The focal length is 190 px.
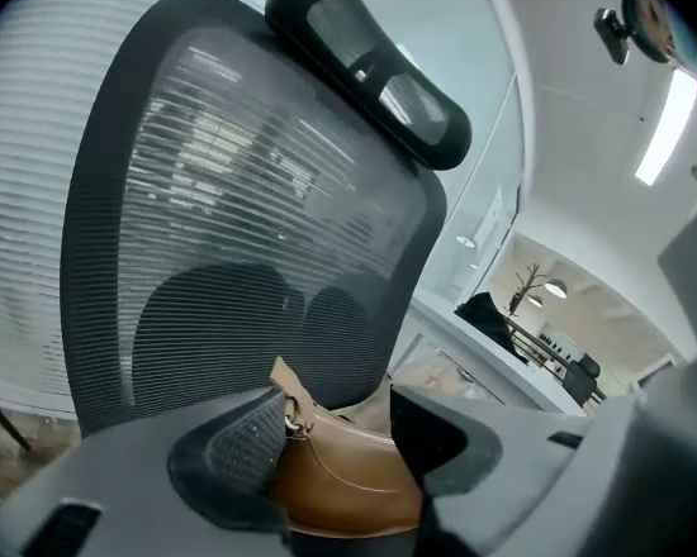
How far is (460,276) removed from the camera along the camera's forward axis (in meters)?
1.542

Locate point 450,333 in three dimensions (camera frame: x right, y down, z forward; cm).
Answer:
(24.3, 12.8, 41.3)

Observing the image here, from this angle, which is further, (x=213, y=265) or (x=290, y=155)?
(x=290, y=155)

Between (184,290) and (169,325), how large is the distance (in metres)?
0.035

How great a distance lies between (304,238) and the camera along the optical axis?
214 mm

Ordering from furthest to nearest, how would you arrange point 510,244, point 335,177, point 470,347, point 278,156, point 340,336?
point 510,244 → point 470,347 → point 340,336 → point 335,177 → point 278,156

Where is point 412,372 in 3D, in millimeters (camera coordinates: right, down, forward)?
(614, 889, 1640)

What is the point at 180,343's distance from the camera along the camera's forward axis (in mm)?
133

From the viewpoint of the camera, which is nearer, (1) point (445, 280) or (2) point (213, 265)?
(2) point (213, 265)

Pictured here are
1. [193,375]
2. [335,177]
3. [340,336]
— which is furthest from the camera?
[340,336]

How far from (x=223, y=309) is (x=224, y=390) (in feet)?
0.305

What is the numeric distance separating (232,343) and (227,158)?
18.0 cm

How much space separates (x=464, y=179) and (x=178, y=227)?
1087 millimetres

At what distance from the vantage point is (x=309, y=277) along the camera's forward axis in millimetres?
223

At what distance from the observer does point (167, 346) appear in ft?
0.412

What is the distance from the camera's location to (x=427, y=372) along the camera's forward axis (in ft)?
5.463

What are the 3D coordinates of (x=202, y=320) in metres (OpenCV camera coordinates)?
(-0.134, 0.037, 0.146)

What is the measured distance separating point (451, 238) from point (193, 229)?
1.156 m

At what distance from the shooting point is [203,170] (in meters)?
0.135

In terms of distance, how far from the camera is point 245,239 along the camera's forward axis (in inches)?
6.75

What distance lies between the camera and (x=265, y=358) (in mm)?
191

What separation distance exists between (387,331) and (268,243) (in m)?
0.257

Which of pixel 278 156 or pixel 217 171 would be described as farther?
pixel 278 156
